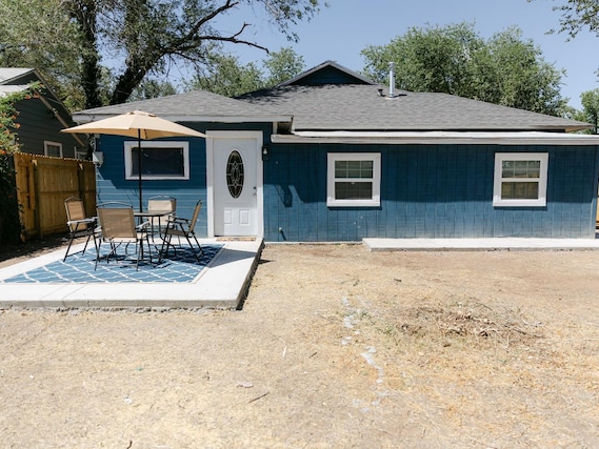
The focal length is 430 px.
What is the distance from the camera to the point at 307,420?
8.42 feet

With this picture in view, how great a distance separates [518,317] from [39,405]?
4.30 meters

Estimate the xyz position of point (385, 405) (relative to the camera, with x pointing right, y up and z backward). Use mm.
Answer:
(552, -1155, -2725)

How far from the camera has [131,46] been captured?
14710 mm

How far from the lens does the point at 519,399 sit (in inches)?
110

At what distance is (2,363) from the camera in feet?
10.9

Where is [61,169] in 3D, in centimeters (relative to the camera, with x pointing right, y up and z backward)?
(-588, 136, -1074)

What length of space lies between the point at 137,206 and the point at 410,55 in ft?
81.1

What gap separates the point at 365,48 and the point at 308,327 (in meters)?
31.9

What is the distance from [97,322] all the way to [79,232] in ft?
9.70

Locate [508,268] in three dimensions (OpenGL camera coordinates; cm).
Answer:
(351, -74, -712)

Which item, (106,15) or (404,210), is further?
(106,15)

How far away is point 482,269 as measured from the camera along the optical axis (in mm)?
7023

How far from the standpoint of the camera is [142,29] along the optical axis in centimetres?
1458

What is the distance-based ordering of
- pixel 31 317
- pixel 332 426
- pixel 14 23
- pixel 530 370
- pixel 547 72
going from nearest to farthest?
pixel 332 426 → pixel 530 370 → pixel 31 317 → pixel 14 23 → pixel 547 72

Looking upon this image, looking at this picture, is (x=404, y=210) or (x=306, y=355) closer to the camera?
(x=306, y=355)

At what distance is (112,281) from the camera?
5335mm

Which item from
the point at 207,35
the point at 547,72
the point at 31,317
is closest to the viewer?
the point at 31,317

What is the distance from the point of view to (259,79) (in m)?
36.0

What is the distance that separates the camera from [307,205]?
958 cm

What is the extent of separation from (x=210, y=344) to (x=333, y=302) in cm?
171

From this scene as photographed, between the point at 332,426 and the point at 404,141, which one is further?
the point at 404,141

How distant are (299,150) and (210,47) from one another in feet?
34.2
